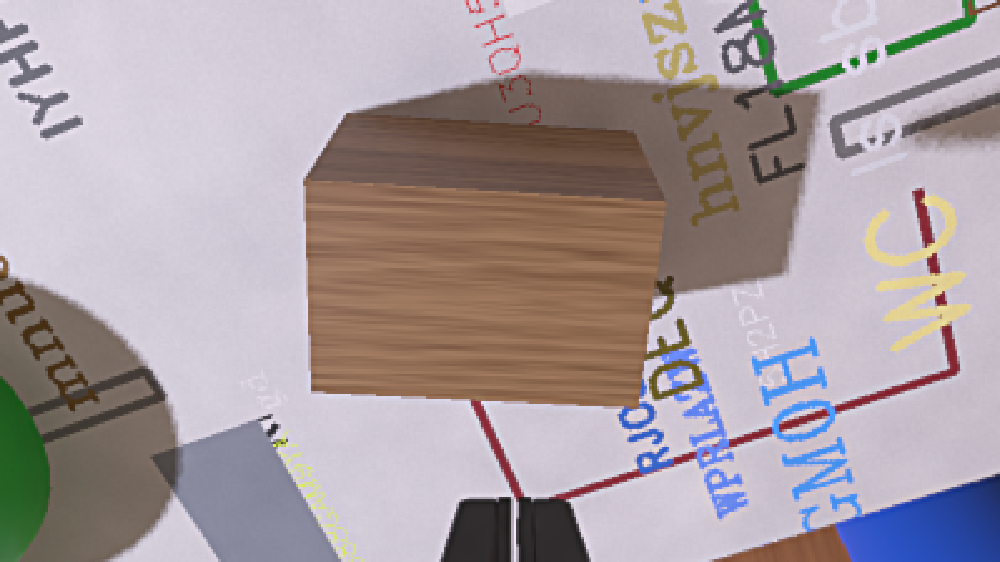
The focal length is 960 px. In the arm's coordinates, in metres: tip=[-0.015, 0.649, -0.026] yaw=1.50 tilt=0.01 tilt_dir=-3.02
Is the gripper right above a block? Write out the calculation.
Block: at (482, 262)
Going straight down, the gripper lands at: (512, 304)
Gap right in the picture ≈ -0.006 m
Gap up in the picture ≈ 0.009 m
Picture right, in the arm's axes = (cos(yaw), sin(yaw)) = (cos(1.50), sin(1.50)) = (0.071, 0.997)
Picture up, in the arm's axes = (-sin(yaw), cos(yaw)) = (-0.997, 0.071)
Move = gap right × picture right + gap up × picture up = -0.006 × (0.071, 0.997) + 0.009 × (-0.997, 0.071) = (-0.009, -0.005) m
Goal = tip + move = (-0.015, 0.649) + (-0.009, -0.005) = (-0.024, 0.644) m
Distance to move = √((-0.009)² + (-0.005)²) = 0.010 m
Lined up (within 0.02 m)? 0.010 < 0.02, so yes
